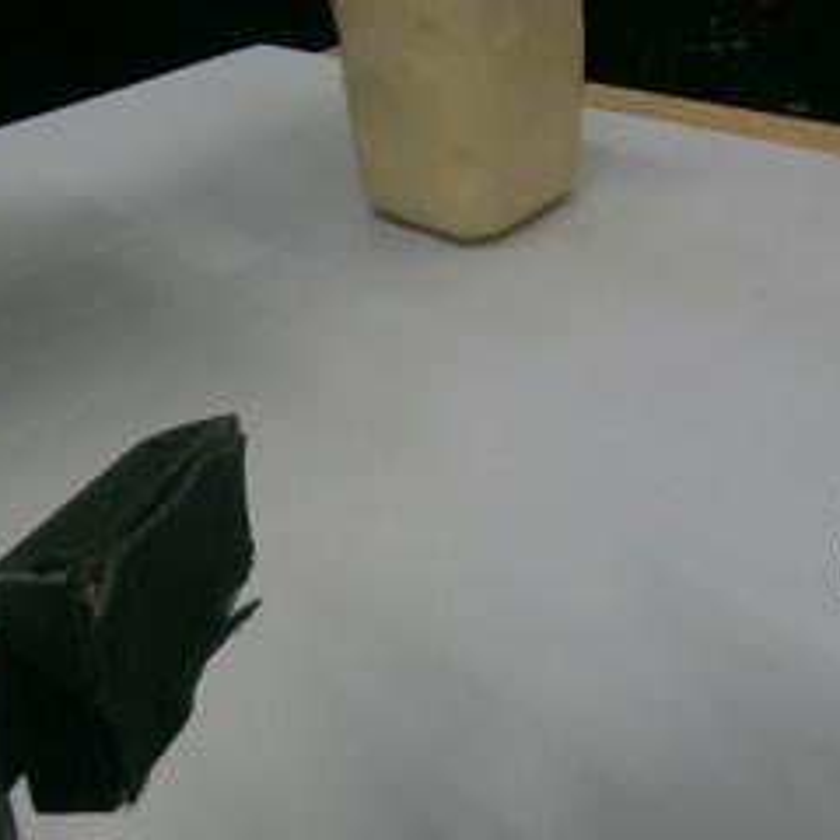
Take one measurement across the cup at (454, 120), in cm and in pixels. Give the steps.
Physical size ≈ 9.8 cm
Opposite edges: (351, 120), (579, 120)
Size in the image = 579 - 351 = 228 px
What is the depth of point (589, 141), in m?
0.415
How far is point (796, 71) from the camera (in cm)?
163.9
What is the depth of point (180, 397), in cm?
26.4
